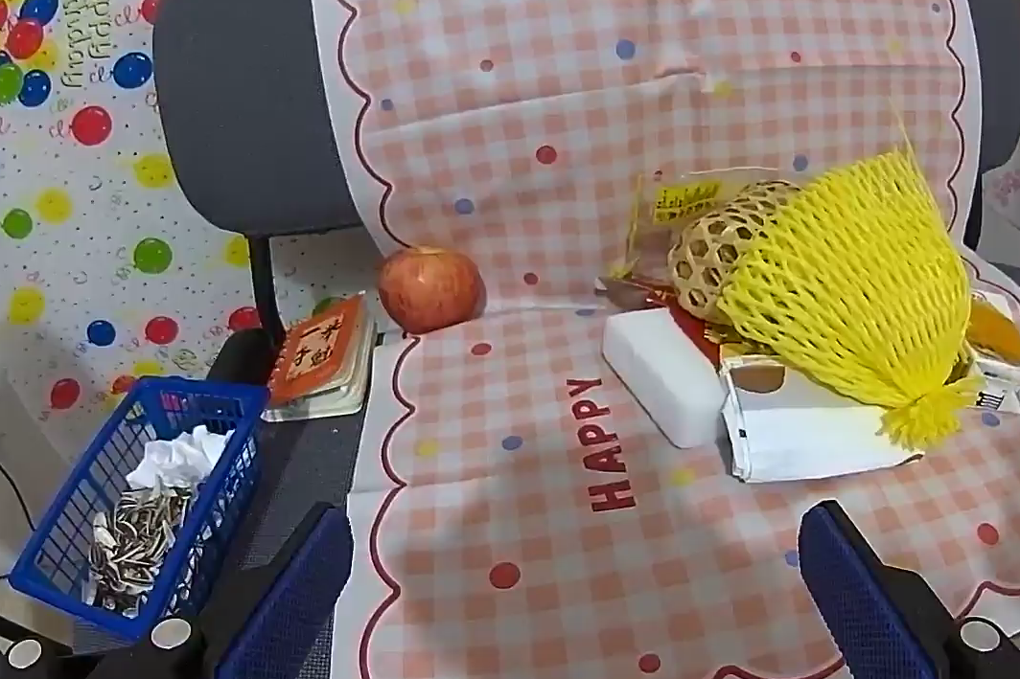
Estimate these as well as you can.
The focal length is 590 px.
Q: If the wrist rolled 180 degrees so the camera is upside down, would the white foam block seen at (659, 368) show up to the left or right of the apple?
A: left
Q: Which side of the image is free of the flattened white carton seen at (798, 435), right or left?
A: left
